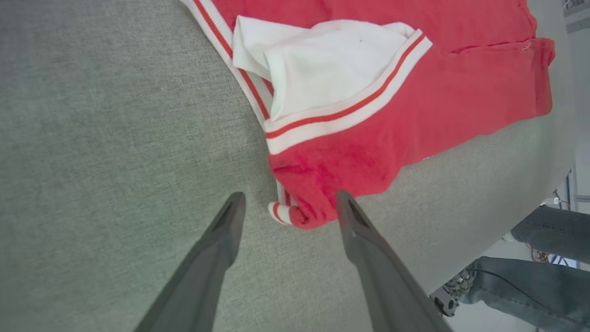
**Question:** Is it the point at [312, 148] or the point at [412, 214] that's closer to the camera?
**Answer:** The point at [312, 148]

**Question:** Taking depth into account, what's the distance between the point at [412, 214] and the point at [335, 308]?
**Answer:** Approx. 11.1 cm

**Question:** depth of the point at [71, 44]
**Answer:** Approx. 13.3 cm

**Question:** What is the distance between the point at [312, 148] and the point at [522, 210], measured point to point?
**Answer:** Approx. 34.9 cm

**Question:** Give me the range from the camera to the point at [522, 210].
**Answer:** Approx. 30.0 cm

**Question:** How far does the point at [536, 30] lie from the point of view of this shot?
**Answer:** Approx. 34.7 cm

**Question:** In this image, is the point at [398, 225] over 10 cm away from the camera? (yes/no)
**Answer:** Yes

